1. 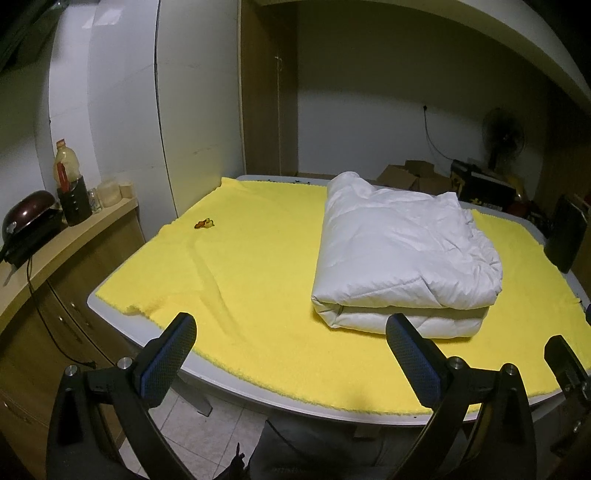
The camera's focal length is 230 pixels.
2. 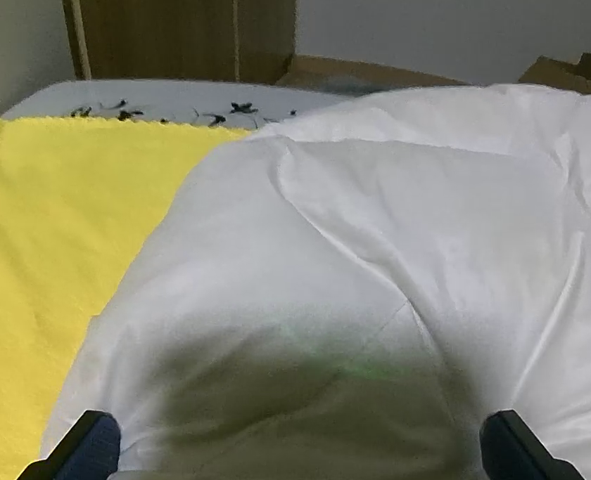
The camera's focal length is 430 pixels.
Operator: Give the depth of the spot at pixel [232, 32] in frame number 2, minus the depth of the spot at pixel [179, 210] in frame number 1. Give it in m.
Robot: 0.365 m.
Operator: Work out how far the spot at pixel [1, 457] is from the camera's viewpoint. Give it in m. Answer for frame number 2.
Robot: ~0.117 m.
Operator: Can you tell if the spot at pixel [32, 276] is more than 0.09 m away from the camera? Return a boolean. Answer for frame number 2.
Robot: True
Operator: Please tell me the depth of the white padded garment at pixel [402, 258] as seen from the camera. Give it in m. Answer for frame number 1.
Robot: ~0.264 m.
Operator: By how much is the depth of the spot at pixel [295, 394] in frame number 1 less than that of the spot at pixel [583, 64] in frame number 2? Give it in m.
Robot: 0.779 m.
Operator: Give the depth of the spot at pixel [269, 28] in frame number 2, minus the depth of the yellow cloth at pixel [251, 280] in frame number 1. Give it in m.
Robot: 0.866 m.
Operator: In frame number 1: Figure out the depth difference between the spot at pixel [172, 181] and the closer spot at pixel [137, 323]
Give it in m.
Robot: ~0.283 m.
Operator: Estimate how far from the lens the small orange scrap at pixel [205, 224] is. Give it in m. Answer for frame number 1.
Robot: ~0.560 m.
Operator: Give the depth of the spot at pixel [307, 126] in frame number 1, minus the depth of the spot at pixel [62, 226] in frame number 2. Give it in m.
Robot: 1.640 m.
